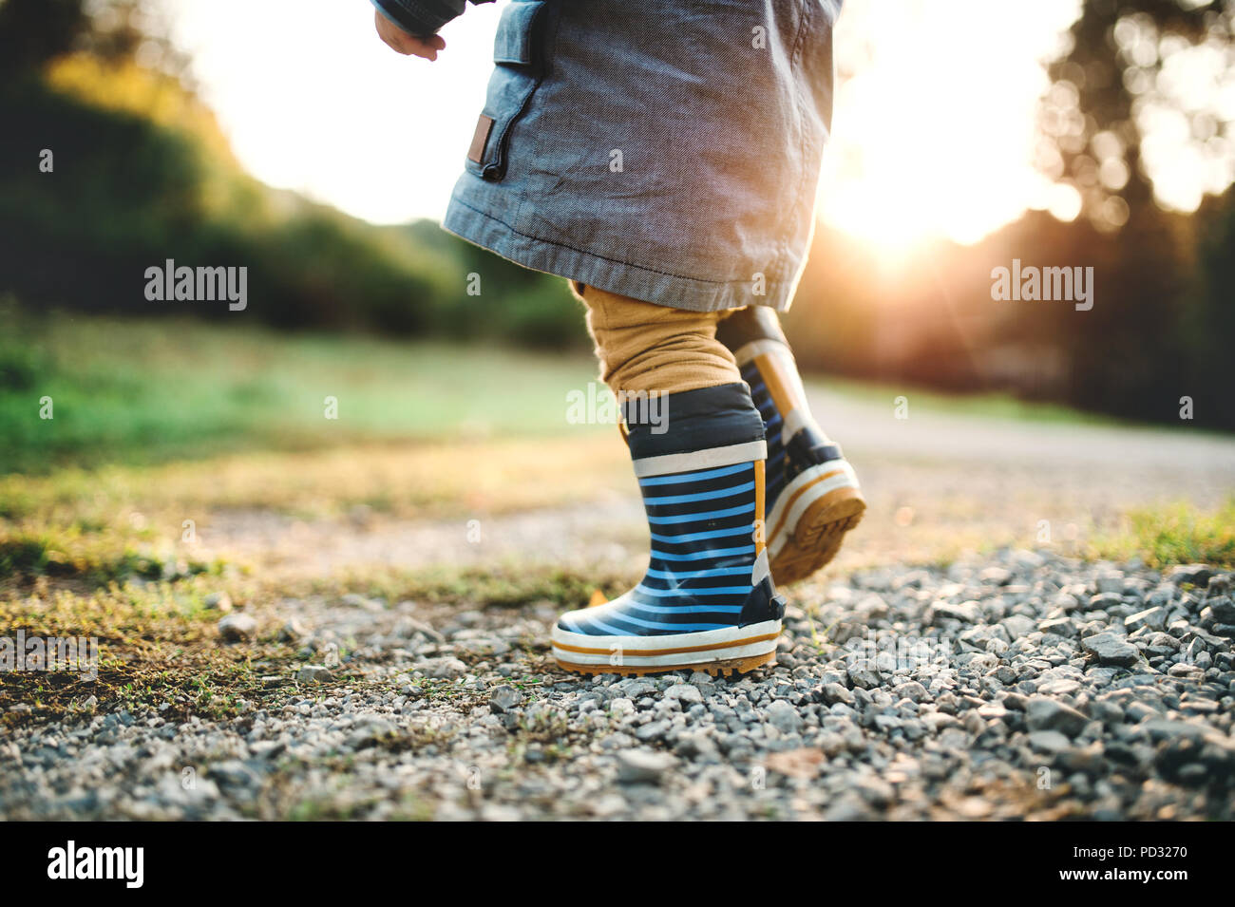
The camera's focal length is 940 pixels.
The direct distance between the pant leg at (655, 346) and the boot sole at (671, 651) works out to 21.3cm.
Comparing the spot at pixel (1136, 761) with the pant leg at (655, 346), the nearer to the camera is the spot at pixel (1136, 761).
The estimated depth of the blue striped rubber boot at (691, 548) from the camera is 66.5cm.
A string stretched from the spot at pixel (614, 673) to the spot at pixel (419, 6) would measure 48.7cm.
